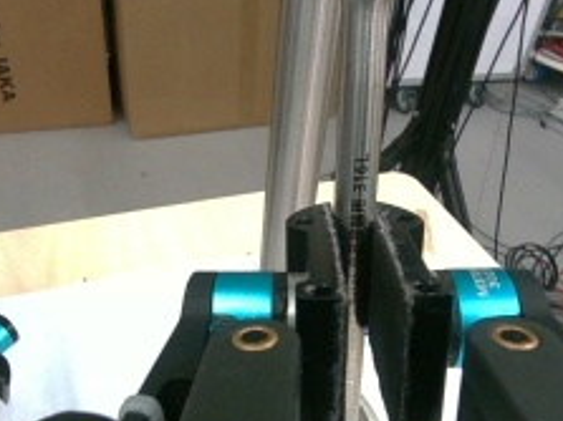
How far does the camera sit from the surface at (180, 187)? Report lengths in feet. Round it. 5 feet.
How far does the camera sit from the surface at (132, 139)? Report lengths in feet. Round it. 6 feet.
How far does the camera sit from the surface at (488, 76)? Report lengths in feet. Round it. 7 feet.
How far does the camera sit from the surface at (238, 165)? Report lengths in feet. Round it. 6 feet.
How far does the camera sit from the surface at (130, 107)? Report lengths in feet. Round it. 6 feet.
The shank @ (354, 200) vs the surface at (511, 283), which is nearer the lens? The surface at (511, 283).
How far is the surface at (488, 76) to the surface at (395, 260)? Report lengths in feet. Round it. 8 feet.
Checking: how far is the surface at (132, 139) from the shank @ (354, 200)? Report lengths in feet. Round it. 6 feet.
